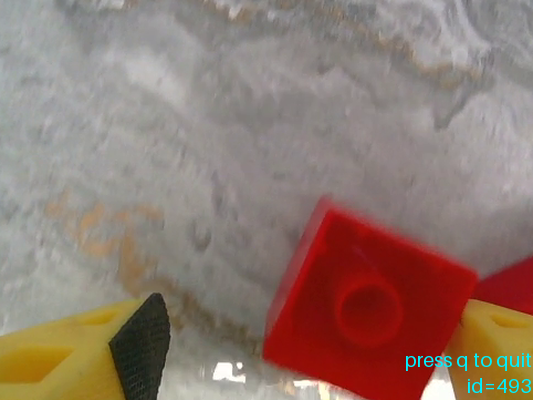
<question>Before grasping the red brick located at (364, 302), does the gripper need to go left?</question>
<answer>No</answer>
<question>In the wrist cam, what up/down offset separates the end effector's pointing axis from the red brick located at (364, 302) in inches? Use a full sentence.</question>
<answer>To line the gripper up with the red brick located at (364, 302) in its own frame, it must move 0.4 in up.</answer>
